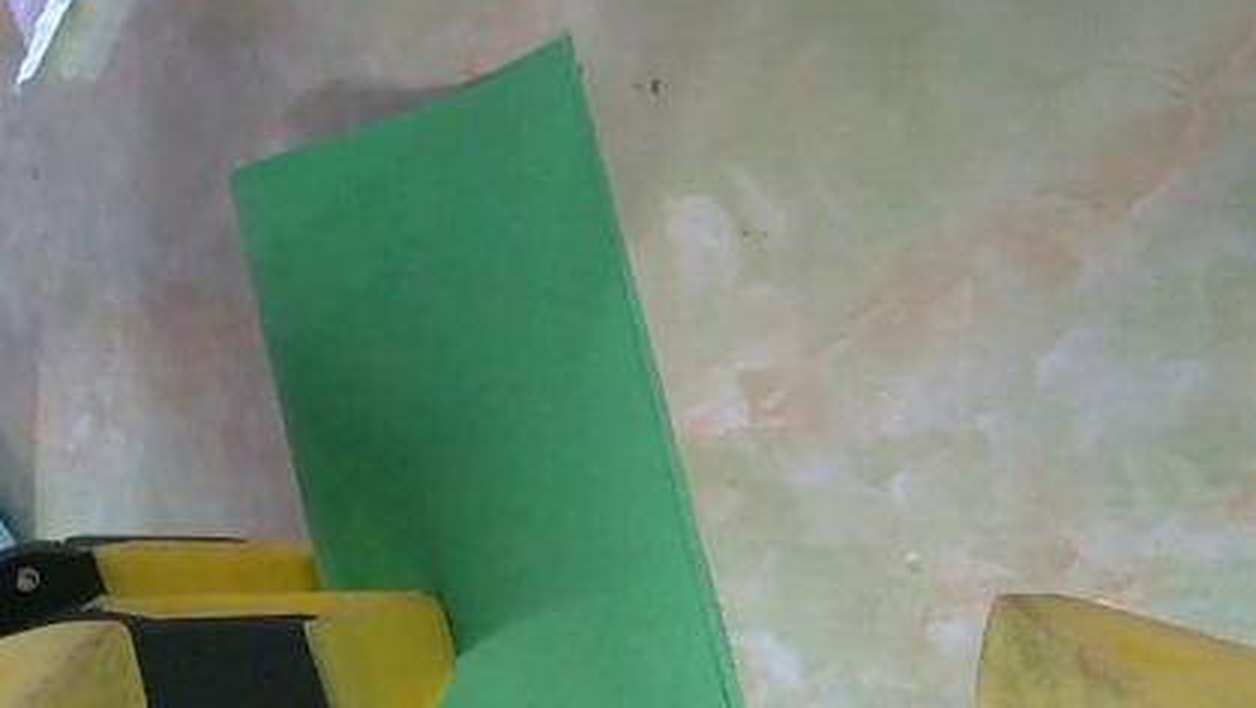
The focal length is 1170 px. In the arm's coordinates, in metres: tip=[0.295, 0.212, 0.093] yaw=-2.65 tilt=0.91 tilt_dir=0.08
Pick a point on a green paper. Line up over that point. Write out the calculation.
Green paper: pixel (439, 262)
Spot straight below the gripper: (1047, 442)
Gap right in the picture ≈ -0.121 m
Gap up in the picture ≈ 0.011 m
Picture right, in the arm's axes = (cos(yaw), sin(yaw)) = (cos(-2.65), sin(-2.65)) = (-0.882, -0.472)
Picture up, in the arm's axes = (-sin(yaw), cos(yaw)) = (0.472, -0.882)
Move = gap right * picture right + gap up * picture up = -0.121 * (-0.882, -0.472) + 0.011 * (0.472, -0.882) = (0.112, 0.047) m
Goal = tip + move = (0.295, 0.212) + (0.112, 0.047) = (0.407, 0.259) m
Length of the move = sqrt(0.112^2 + 0.047^2) = 0.121 m
Lined up before moving (within 0.02 m)? 0.121 >= 0.02, so no
